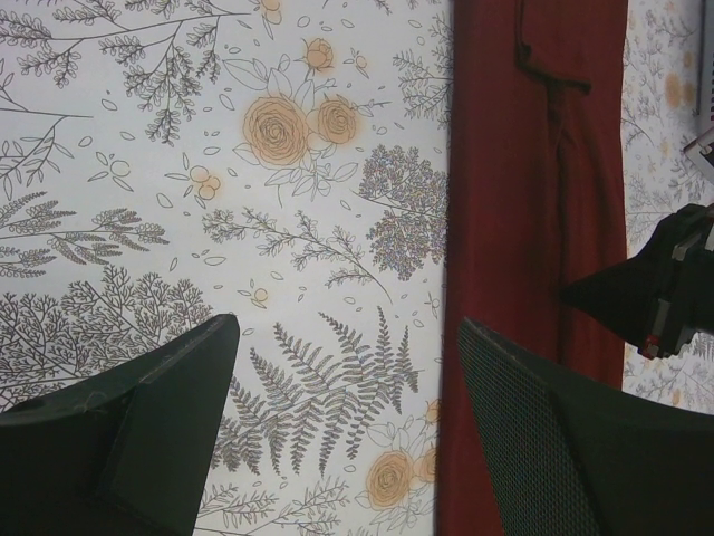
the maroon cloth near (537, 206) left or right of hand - Right
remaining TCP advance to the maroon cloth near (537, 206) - 19.3 centimeters
